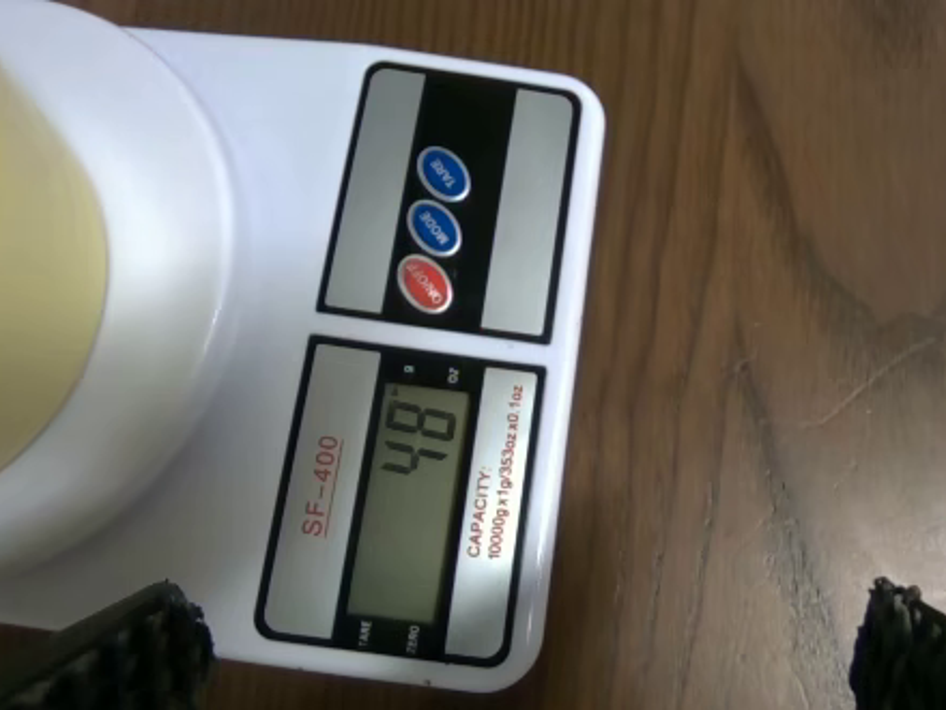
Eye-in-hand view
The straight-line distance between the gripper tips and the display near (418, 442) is seven centimetres.
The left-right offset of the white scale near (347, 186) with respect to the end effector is five centimetres to the left.
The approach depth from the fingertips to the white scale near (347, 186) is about ten centimetres.
